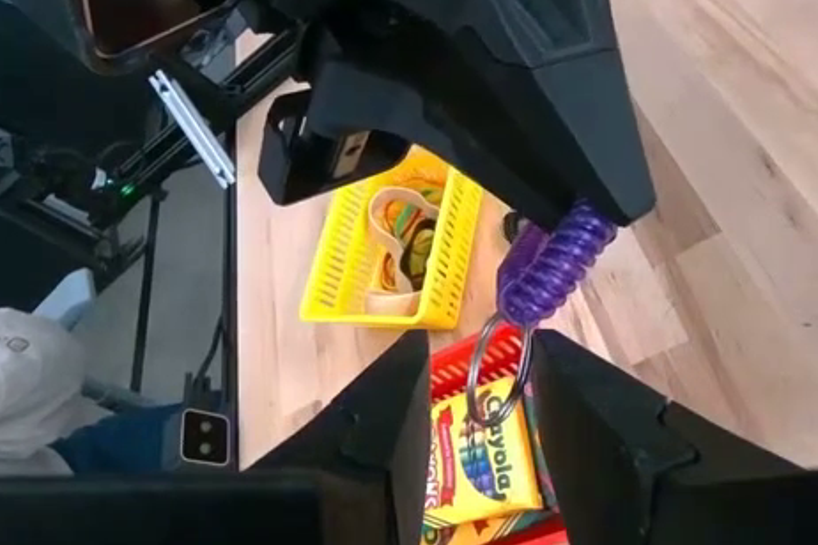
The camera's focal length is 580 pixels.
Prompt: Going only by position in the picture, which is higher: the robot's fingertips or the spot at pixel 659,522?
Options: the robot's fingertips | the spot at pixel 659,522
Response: the robot's fingertips

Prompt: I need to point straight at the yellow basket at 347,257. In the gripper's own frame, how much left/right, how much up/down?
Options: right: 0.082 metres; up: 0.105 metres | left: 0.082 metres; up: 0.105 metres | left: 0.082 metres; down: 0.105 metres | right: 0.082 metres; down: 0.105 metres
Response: left: 0.082 metres; down: 0.105 metres

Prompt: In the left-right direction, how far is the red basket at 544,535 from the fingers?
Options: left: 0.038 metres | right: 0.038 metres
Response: right: 0.038 metres

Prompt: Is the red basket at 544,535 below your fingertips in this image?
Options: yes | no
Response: yes

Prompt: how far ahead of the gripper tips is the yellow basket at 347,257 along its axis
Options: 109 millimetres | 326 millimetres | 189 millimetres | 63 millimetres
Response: 326 millimetres

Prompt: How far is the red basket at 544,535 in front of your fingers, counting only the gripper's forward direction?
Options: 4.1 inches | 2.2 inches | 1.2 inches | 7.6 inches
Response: 4.1 inches

